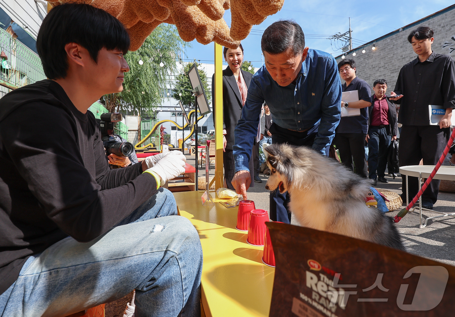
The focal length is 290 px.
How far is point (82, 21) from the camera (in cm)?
106.1
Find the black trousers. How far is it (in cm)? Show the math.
Location: (420, 151)
Endpoints: (422, 199), (424, 125)
Span in pixels = √((424 − 422)² + (199 − 125)²) = 74 px
True span ≈ 76.9 cm
Depth = focal length × true span / span in pixels = 290 × 76.9 / 74 = 301.4 cm
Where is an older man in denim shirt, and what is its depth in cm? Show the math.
Location: (289, 103)
Endpoints: (270, 216), (300, 27)
Span in pixels = √((300 − 270)² + (216 − 27)²) = 191 px
True span ≈ 111.4 cm
Depth = focal length × true span / span in pixels = 290 × 111.4 / 191 = 169.1 cm
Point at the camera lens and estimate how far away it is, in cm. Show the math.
Location: (120, 149)
Endpoints: (106, 148), (134, 149)
Span in pixels = √((134 − 106)² + (149 − 148)²) = 28 px
True span ≈ 16.5 cm
Depth = focal length × true span / span in pixels = 290 × 16.5 / 28 = 170.9 cm
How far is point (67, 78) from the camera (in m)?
1.106
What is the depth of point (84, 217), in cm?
90.6
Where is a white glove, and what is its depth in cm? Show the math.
Location: (169, 166)
Endpoints: (157, 174), (184, 156)
Span in pixels = √((184 − 157)² + (174 − 156)²) = 32 px
True span ≈ 13.5 cm
Depth = focal length × true span / span in pixels = 290 × 13.5 / 32 = 122.3 cm
